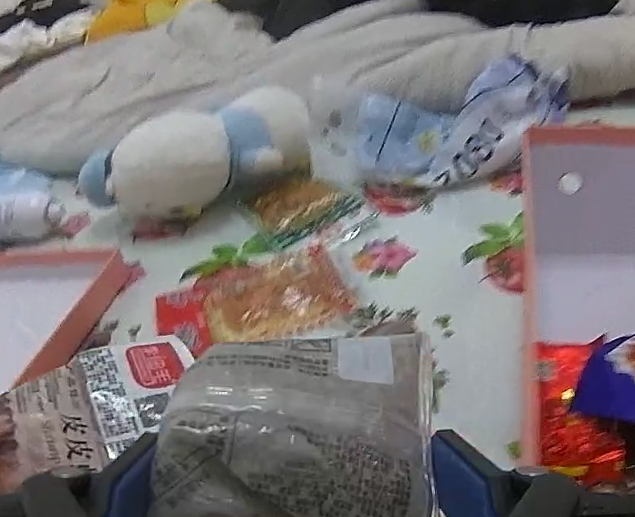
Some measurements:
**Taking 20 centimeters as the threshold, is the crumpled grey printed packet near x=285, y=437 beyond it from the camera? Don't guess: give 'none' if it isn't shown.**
No

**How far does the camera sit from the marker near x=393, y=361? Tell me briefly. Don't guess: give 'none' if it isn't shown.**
none

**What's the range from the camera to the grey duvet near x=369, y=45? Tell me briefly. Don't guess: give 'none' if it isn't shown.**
Roughly 77.9 centimeters.

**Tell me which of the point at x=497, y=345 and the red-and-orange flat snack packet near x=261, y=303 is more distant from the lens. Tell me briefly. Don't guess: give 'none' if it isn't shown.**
My answer is the red-and-orange flat snack packet near x=261, y=303.

